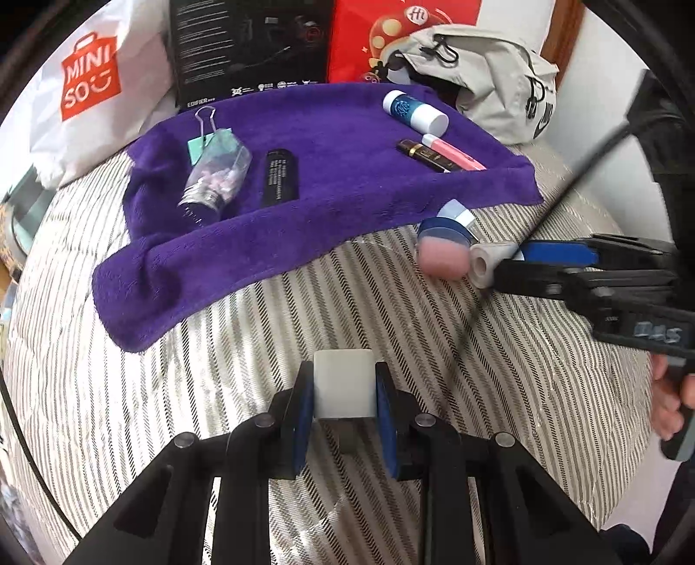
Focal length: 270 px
The white block at (342, 383) appears at a camera distance of 102 mm.
Looking at the surface at (354, 498) and the surface at (264, 89), what sits nearer the lens is the surface at (354, 498).
Checking the surface at (308, 131) against the surface at (553, 168), the farther from the camera turns out to be the surface at (553, 168).
Comparing how far the surface at (197, 498) and the surface at (480, 288) are from the camera, the nearer is the surface at (197, 498).
As the crow flies, the surface at (480, 288) to the surface at (354, 498) is 146 mm.
As far as I can tell, the surface at (231, 89) is 254 mm from the camera.
